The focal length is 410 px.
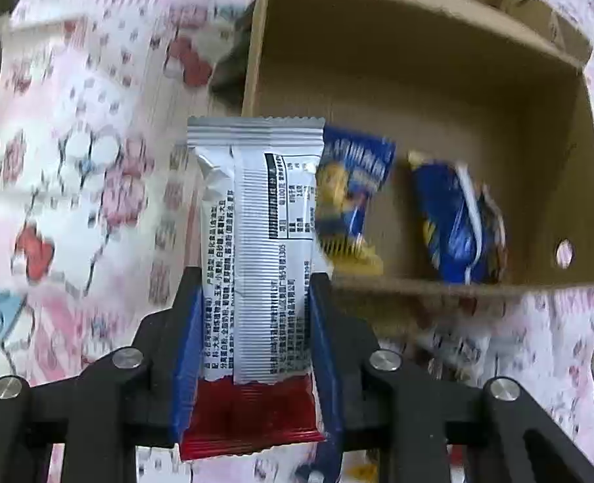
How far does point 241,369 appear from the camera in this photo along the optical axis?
0.358 ft

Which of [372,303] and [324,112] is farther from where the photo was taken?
[324,112]

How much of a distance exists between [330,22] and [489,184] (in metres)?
0.205

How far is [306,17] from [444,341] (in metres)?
0.256

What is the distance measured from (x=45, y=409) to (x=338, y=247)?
0.730 ft

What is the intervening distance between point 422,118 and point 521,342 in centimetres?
21.9

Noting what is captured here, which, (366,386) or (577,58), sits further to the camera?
(577,58)

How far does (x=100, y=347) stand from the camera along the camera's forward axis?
0.240 meters

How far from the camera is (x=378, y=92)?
1.080 feet

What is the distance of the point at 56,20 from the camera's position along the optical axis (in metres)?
0.311

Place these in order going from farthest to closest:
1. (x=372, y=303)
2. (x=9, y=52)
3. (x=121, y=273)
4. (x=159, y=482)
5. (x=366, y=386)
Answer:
(x=9, y=52) → (x=372, y=303) → (x=121, y=273) → (x=159, y=482) → (x=366, y=386)

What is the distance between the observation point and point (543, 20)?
1.016ft

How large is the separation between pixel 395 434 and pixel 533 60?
12.76 inches

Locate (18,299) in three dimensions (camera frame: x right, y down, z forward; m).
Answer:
(-0.190, 0.048, 0.232)

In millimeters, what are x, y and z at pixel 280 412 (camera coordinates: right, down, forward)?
(-4, 49, 109)

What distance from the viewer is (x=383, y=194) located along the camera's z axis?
31.5cm

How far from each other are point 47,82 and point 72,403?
13.67 inches

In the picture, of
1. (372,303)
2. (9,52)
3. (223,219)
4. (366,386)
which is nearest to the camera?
(366,386)

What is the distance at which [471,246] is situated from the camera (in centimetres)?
27.8

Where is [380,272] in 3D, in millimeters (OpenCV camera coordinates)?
(56, 22, 272)

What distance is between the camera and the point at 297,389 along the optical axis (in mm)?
111

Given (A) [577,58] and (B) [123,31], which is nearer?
(A) [577,58]

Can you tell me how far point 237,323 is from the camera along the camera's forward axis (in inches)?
4.31
